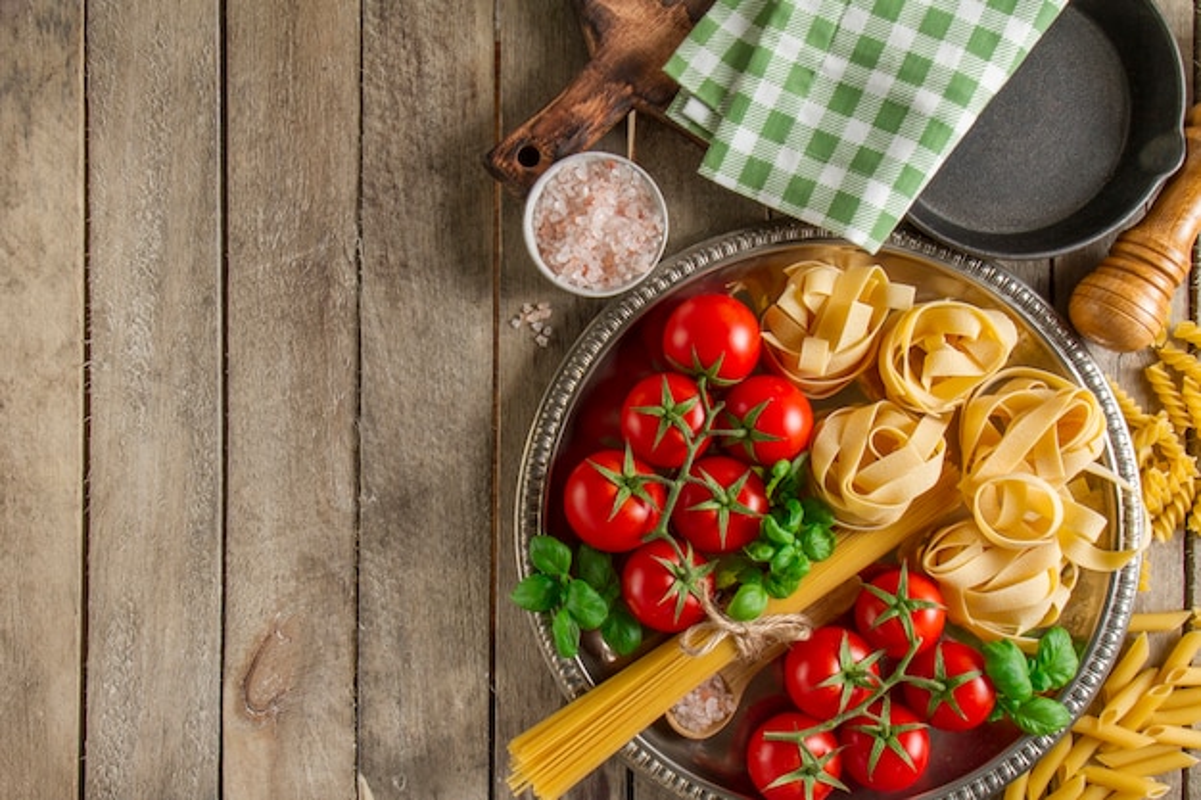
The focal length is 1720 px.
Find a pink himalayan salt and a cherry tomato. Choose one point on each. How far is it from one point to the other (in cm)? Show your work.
Pink himalayan salt: pixel (599, 225), depth: about 75.1 cm
Cherry tomato: pixel (612, 499), depth: about 71.1 cm
Offset across the image: about 11.8 cm
Depth offset = 75.1 - 71.1 = 4.0 cm
Straight-line distance = sqrt(offset across the image^2 + depth offset^2) = sqrt(11.8^2 + 4.0^2) = 12.5 cm
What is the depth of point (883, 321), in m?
0.748
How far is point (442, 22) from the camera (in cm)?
78.9
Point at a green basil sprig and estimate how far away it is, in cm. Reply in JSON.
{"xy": [576, 597], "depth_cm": 71.5}
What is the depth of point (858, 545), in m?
0.740
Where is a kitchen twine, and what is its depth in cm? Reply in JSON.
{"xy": [743, 632], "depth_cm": 72.1}
